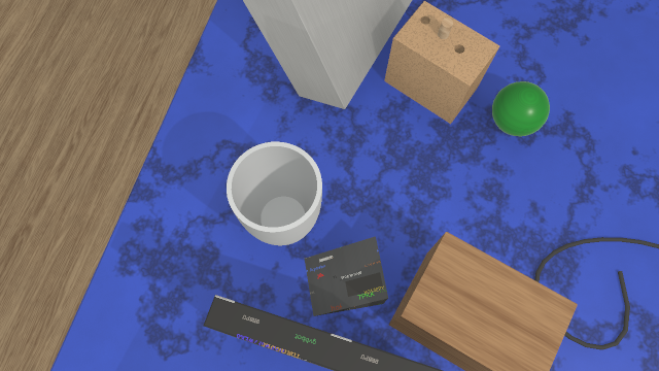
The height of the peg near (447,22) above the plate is 1.4 centimetres.
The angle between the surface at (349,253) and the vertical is 57 deg.
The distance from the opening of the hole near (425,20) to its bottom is 0.4 centimetres.
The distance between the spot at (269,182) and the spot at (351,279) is 9.3 centimetres.
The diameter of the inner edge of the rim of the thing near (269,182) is 5.4 centimetres.
